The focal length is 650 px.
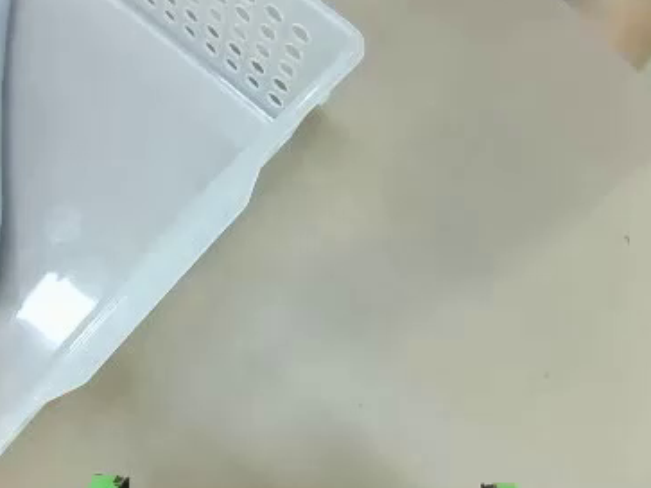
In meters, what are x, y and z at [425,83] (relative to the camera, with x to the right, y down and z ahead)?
(0.048, -0.076, 0.301)

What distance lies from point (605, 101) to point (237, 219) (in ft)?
0.682

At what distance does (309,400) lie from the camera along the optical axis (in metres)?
0.255

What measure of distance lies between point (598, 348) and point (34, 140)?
0.272 m

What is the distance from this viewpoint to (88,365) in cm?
17.0

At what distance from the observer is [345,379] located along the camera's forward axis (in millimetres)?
260

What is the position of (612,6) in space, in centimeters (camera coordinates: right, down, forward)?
(19.1, -15.8, 38.2)

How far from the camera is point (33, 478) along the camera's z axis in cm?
22.5

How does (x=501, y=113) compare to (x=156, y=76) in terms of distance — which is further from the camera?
(x=501, y=113)

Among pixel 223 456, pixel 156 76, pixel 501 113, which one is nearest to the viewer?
pixel 223 456

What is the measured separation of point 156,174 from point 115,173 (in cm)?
1.7

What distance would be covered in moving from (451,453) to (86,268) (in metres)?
0.170

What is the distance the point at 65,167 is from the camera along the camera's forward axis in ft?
0.837

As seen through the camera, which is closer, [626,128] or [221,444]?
[221,444]

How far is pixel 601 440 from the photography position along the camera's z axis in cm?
27.9

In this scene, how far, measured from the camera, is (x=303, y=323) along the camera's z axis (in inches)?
10.32

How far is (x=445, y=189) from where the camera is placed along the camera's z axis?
11.40 inches
